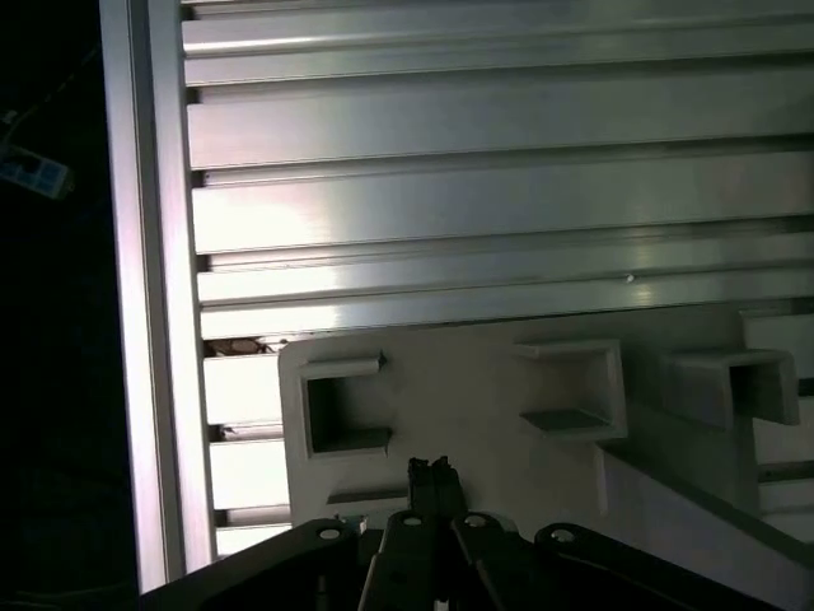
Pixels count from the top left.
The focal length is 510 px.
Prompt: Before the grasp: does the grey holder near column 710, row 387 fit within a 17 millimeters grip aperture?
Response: no

